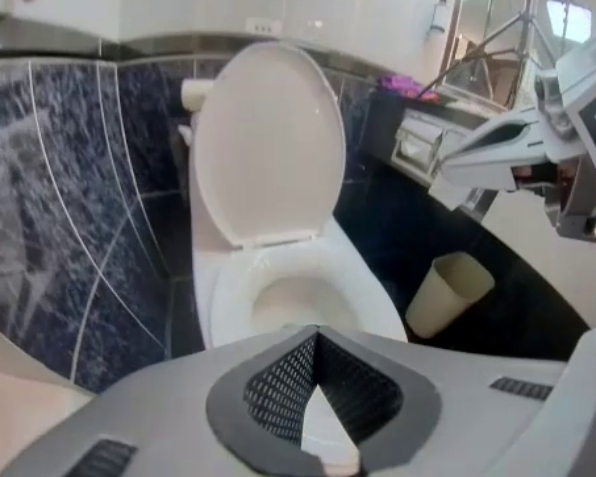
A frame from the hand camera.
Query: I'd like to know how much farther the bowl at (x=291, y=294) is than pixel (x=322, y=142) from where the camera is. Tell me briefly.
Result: 78 mm more distance.
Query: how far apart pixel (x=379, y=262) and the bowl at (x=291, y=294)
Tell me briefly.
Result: ~726 mm
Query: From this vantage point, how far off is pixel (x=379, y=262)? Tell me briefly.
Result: Maybe 1070 mm.
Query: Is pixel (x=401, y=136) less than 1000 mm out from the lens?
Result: Yes
